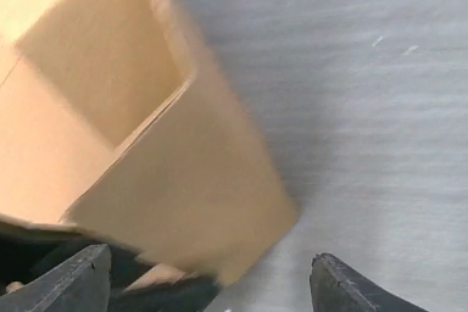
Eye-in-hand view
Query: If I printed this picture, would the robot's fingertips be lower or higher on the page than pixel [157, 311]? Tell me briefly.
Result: In the picture, the robot's fingertips appear higher than pixel [157, 311].
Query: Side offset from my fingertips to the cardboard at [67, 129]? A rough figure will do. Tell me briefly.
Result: Maybe 124 mm to the left.
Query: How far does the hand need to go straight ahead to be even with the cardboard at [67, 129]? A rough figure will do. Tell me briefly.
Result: Around 222 mm to go.
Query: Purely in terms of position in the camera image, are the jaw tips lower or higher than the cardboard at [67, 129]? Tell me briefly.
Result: In the camera image, the jaw tips appear lower than the cardboard at [67, 129].
